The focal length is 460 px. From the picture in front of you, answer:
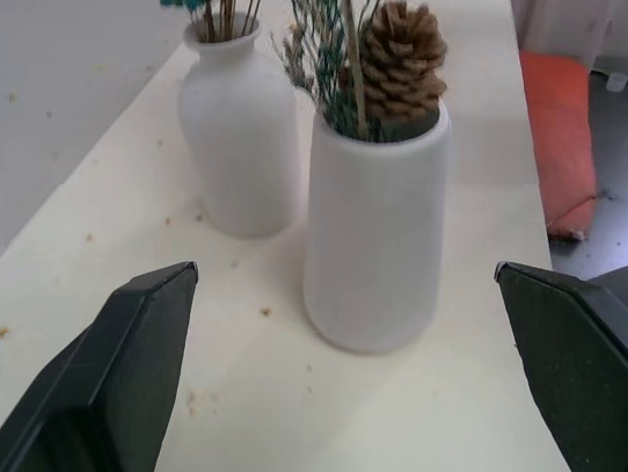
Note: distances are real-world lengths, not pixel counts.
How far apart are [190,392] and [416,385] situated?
0.391 ft

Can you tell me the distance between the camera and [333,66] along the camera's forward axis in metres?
0.162

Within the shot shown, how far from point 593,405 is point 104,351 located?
0.245 ft

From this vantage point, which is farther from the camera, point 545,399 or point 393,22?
point 393,22

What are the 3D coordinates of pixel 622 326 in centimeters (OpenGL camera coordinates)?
(4.7, -1.4, -7.0)

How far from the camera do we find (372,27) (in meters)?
0.153

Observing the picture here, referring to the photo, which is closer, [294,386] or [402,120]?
[402,120]

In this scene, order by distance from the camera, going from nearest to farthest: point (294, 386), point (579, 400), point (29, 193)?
1. point (579, 400)
2. point (294, 386)
3. point (29, 193)

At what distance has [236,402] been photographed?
23.5 cm

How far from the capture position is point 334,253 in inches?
8.32

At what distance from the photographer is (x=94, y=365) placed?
0.204 ft

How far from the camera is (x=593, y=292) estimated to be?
3.08 inches

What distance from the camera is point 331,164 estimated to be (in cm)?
18.3

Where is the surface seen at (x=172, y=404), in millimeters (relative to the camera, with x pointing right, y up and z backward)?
(-27, -32, -85)

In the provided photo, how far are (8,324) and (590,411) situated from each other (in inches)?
12.22

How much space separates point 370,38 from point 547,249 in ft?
0.664

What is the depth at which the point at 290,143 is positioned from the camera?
0.285 metres

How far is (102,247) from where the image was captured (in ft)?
1.035

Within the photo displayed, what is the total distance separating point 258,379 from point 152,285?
17.5 centimetres

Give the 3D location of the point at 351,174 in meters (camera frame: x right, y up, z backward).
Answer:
(0.015, 0.024, -0.179)

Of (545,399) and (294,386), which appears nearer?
(545,399)

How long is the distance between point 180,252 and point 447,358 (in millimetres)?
183

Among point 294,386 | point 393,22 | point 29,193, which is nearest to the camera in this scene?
point 393,22
